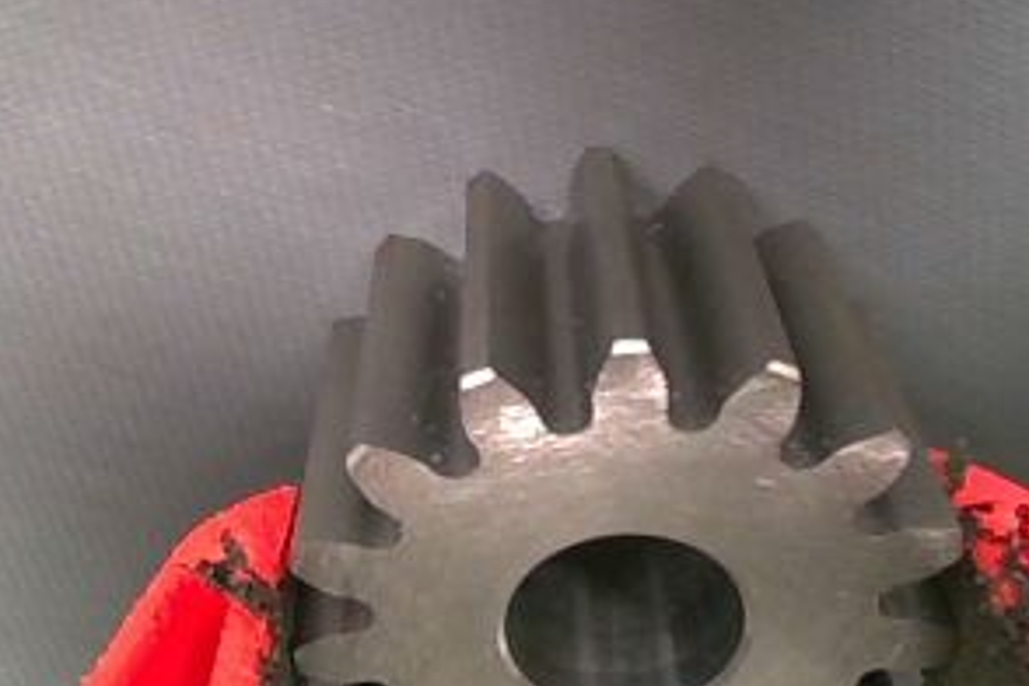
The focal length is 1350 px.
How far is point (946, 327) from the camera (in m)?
0.103
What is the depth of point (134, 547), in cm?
11.3
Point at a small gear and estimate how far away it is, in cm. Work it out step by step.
Position in the image: (624, 502)
Opposite edges: (308, 459), (956, 555)
Apparent span = sqrt((956 - 308)**2 + (555 - 459)**2) = 655 px
Physical span ~ 3.9 cm
Distance from the camera = focal length * physical span / apparent span = 1350 * 3.9 / 655 = 8.0 cm
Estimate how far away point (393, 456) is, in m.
0.075
